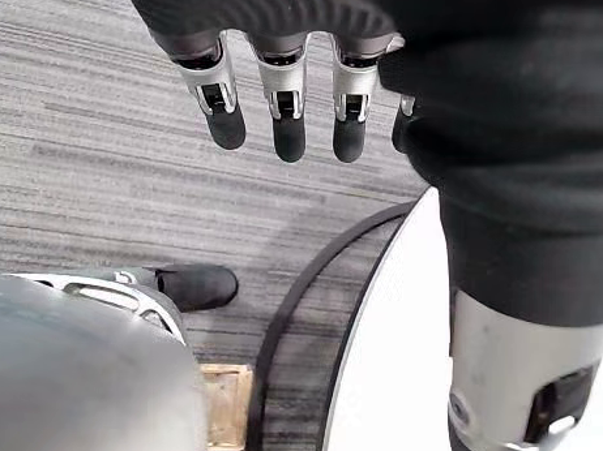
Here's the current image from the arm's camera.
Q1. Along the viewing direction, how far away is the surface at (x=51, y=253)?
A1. Around 54.0 cm

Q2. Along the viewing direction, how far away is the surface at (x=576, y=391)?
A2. Around 6.8 cm

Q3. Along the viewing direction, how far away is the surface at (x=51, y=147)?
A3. Around 57.7 cm

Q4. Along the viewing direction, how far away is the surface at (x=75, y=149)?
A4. Around 58.2 cm

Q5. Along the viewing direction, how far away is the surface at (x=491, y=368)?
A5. Around 7.1 cm

